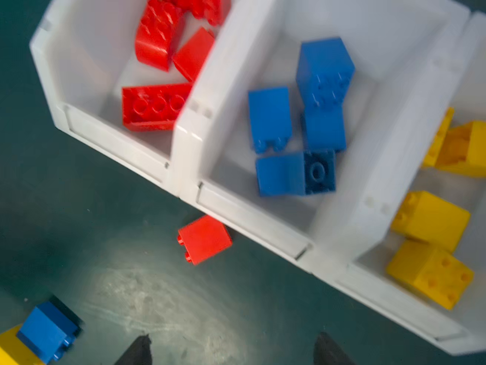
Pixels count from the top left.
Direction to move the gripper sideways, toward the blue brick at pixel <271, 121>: right.
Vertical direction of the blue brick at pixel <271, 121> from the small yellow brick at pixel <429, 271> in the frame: up
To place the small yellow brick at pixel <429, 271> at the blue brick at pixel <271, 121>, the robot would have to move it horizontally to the left in the image.
